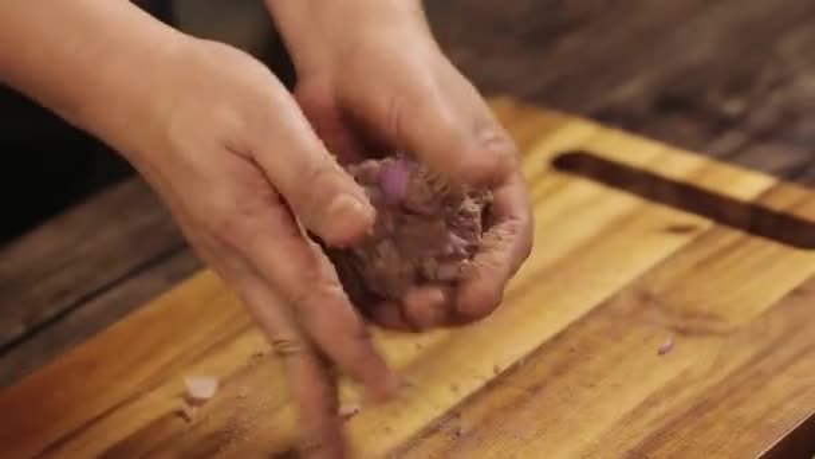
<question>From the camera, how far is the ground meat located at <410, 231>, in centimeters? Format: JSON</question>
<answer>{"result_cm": 85.8}</answer>
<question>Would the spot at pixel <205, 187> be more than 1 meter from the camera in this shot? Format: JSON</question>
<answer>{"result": false}</answer>
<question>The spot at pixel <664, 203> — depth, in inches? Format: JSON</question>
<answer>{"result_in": 40.8}</answer>
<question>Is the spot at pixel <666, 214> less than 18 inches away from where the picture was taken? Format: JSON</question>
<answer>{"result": false}</answer>
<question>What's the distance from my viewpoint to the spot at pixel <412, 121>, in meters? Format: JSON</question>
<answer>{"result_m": 0.826}</answer>
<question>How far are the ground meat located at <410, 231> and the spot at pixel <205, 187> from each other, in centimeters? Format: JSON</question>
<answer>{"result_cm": 11.5}</answer>
